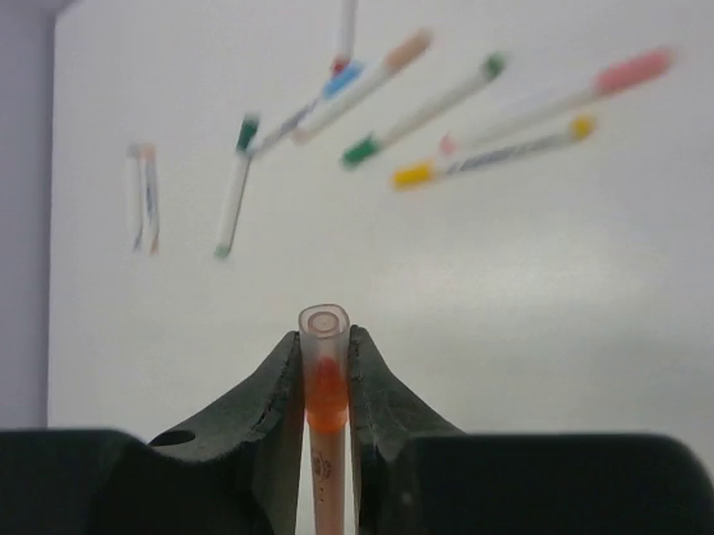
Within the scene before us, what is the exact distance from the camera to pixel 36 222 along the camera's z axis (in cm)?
67.3

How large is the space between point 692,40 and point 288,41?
281 mm

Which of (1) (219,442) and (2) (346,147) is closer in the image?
(1) (219,442)

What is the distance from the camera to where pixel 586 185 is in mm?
265

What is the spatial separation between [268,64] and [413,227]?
20.2cm

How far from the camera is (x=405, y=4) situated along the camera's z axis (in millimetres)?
338

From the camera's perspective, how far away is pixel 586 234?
26.4 centimetres

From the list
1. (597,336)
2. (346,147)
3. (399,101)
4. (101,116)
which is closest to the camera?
(597,336)

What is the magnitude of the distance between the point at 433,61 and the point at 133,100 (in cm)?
37.8

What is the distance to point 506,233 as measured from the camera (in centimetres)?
29.1

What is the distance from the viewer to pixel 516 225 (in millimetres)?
287

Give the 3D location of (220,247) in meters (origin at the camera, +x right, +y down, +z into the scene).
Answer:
(-0.122, -0.018, 0.450)

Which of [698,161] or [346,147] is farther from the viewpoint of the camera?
[346,147]

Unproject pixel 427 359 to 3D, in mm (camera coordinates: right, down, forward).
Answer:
(44, 58, 319)

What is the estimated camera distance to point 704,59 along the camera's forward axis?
237 millimetres

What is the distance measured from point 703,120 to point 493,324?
0.466 feet

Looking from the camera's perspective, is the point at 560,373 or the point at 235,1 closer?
the point at 560,373

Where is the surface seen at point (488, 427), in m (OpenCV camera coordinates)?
(0.076, 0.093, 0.292)

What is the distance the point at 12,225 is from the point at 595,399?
70.8 cm

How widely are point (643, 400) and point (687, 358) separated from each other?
2.9 centimetres

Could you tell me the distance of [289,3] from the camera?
40.7 centimetres

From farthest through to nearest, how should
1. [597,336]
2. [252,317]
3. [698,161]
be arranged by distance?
1. [252,317]
2. [597,336]
3. [698,161]

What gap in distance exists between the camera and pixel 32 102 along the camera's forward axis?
26.27 inches
